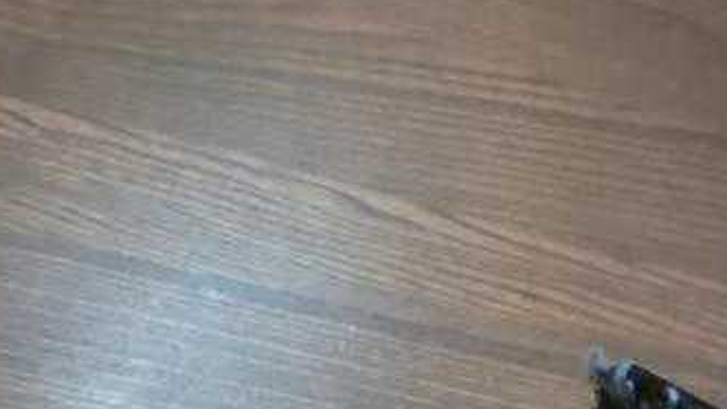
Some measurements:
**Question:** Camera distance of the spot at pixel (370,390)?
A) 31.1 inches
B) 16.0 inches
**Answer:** B

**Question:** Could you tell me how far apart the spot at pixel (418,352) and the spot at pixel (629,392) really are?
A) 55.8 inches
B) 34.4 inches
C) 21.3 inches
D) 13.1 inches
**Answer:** D

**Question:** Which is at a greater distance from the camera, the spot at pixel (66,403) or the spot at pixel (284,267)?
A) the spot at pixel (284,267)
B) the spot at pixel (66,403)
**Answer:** A

